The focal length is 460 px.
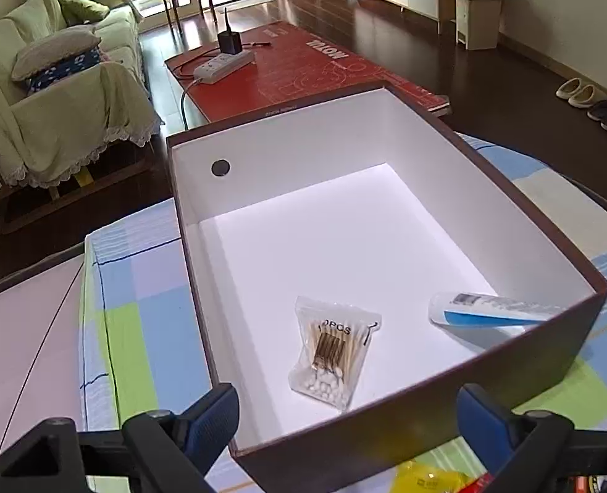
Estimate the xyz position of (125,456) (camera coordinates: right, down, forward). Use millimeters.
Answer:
(-38, 43, 84)

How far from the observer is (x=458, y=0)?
7.895ft

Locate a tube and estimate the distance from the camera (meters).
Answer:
[487,310], 0.308 meters

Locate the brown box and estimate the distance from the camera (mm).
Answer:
(418, 417), 248 mm

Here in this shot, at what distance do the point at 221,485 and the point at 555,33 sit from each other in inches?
106.02

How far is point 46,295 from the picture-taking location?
495 mm

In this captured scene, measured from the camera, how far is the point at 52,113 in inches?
65.60

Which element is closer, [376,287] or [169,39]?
[376,287]

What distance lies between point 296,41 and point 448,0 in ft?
6.536

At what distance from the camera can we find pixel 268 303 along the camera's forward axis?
0.429 metres

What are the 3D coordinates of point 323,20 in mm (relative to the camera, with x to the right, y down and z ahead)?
(120, -1746, 3264)

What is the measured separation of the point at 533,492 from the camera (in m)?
0.061

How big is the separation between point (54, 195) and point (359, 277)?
1.929 meters

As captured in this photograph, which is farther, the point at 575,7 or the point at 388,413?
the point at 575,7

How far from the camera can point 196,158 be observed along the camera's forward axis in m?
0.469

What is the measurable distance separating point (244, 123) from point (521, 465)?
0.440 meters

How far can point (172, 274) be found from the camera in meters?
0.476

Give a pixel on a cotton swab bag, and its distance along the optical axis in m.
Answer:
[334,347], 0.353 m

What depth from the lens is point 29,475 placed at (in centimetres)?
7.3
